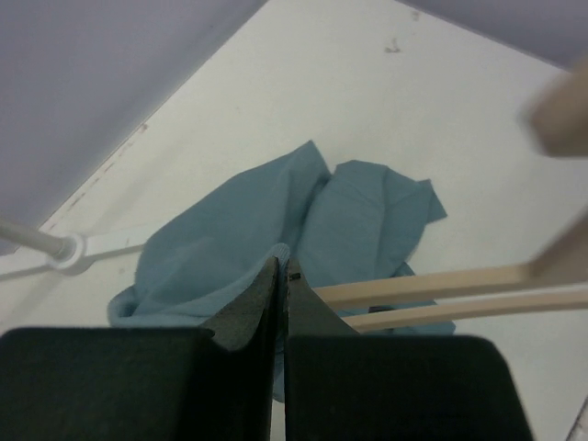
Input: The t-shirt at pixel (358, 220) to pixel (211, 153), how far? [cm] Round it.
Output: roughly 26cm
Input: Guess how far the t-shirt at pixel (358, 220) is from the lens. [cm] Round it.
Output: About 43cm from the camera.
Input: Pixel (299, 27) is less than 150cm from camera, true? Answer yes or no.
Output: yes
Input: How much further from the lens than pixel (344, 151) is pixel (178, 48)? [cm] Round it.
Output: Pixel (178, 48) sits 8cm further back.
